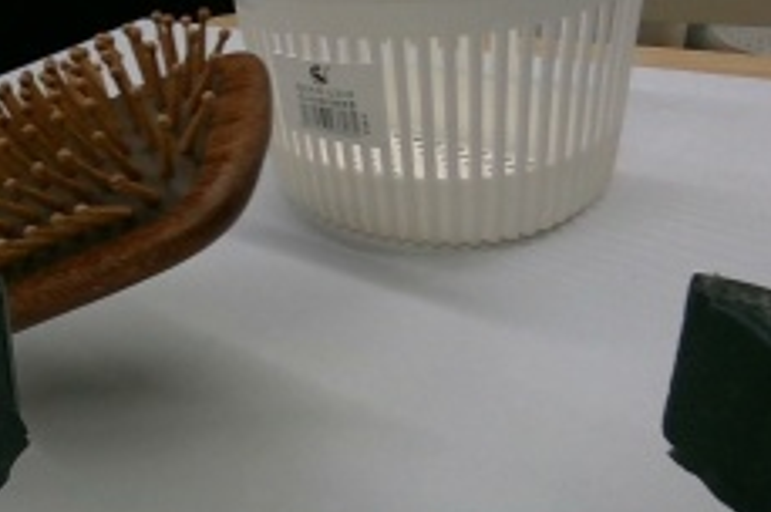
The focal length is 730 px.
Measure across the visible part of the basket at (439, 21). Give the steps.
True size ≈ 13.2 cm
Opposite edges: (257, 50), (631, 50)
Size in pixels = 631 - 257 = 374 px
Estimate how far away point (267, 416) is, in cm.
21.5
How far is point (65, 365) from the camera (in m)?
0.251
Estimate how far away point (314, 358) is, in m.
0.235
